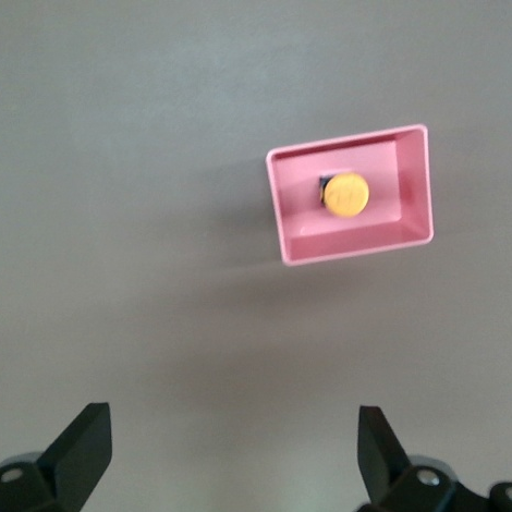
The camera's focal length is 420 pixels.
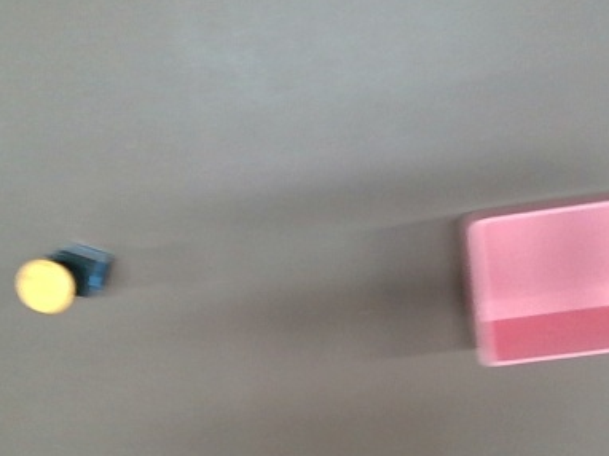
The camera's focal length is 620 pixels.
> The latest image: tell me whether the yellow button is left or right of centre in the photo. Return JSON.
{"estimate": "left"}
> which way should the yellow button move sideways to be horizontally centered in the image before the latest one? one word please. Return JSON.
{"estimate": "left"}
